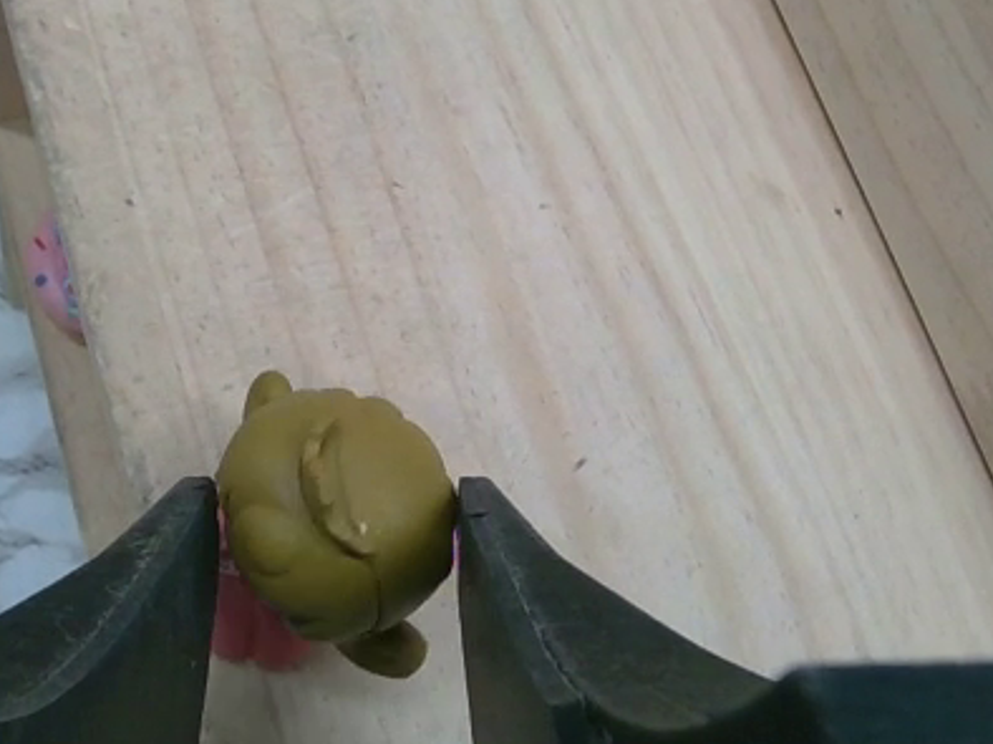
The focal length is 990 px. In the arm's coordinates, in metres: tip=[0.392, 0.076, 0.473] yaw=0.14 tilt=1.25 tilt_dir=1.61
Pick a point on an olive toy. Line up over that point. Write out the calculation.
Olive toy: pixel (333, 490)
Spot straight below the gripper: (336, 494)
Error right in the picture: about -0.005 m
Error up in the picture: about -0.004 m
Picture right, in the arm's axes = (cos(yaw), sin(yaw)) = (cos(0.14), sin(0.14)) = (0.990, 0.140)
Picture up, in the arm's axes = (-sin(yaw), cos(yaw)) = (-0.140, 0.990)
Move = error right * picture right + error up * picture up = -0.005 * (0.990, 0.140) + (-0.004) * (-0.140, 0.990) = (-0.004, -0.005) m
Goal = tip + move = (0.392, 0.076) + (-0.004, -0.005) = (0.388, 0.071) m
Distance to move = sqrt((-0.004)^2 + (-0.005)^2) = 0.006 m
Lined up to begin with (within 0.02 m)? 0.006 < 0.02, so yes
